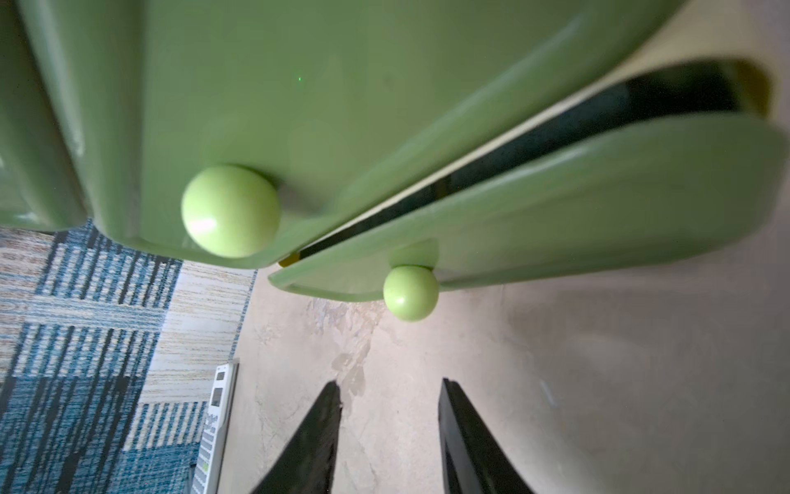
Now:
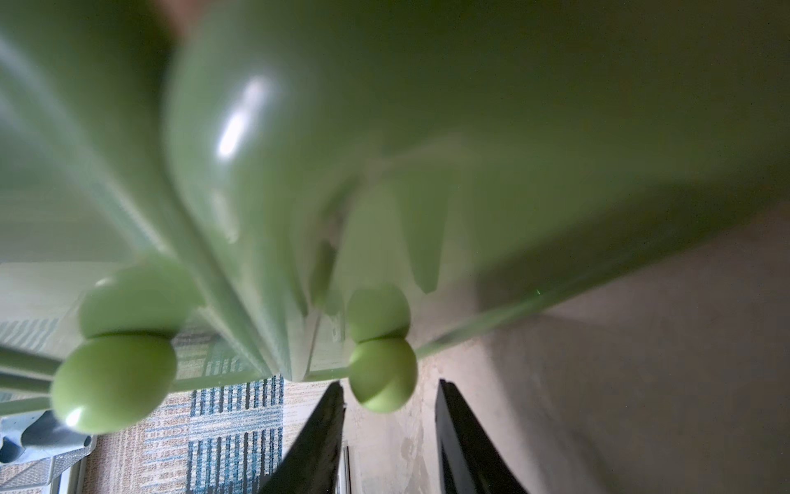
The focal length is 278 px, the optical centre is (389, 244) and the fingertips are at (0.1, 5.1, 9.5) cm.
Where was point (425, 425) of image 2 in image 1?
[374, 344]
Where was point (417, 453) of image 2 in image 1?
[355, 364]
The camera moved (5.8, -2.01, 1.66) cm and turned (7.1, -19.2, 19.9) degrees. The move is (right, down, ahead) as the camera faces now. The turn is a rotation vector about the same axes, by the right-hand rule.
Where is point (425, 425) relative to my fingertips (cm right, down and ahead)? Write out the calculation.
Same point in image 1: (374, 344)
Lens distortion: small
Without the rotation = (374, 344) rotated by (-7.1, 19.2, -19.9) degrees = (516, 374)
Parallax in x = 516 - 425 = 91 px
Pixels from centre = 516 - 389 = 127 px
Depth = (focal length · move right - pixels from centre · move ahead) / parallax = (278 · 5.8 - 127 · 1.66) / 91 = (1612.4 - 210.82) / 91 = 1401.58 / 91 = 15.4 cm
Right of the camera ≈ 2.0 cm
Down from the camera ≈ 9.4 cm
Offset = (right, down, depth) - fingertips = (2.0, 9.4, 15.4) - (0.1, 5.1, 9.5) = (1.9, 4.3, 5.9) cm
Is that point where the fingertips would close? no
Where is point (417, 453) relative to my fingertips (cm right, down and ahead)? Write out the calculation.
Same point in image 1: (355, 364)
Lens distortion: small
Without the rotation = (355, 364) rotated by (-7.1, 19.2, -19.9) degrees = (503, 401)
Parallax in x = 503 - 417 = 86 px
Pixels from centre = 503 - 389 = 114 px
Depth = (focal length · move right - pixels from centre · move ahead) / parallax = (278 · 5.8 - 114 · 1.66) / 86 = (1612.4 - 189.24) / 86 = 1423.16 / 86 = 16.5 cm
Right of the camera ≈ 1.6 cm
Down from the camera ≈ 11.6 cm
Offset = (right, down, depth) - fingertips = (1.6, 11.6, 16.5) - (0.1, 5.1, 9.5) = (1.5, 6.5, 7.0) cm
Is that point where the fingertips would close? no
